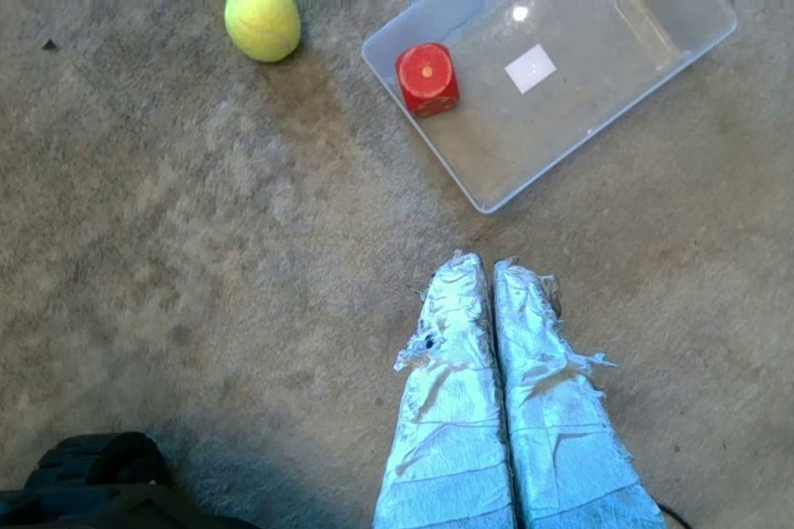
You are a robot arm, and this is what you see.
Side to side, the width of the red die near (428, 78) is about 0.049 metres.
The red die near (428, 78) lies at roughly 0.480 metres from the camera.
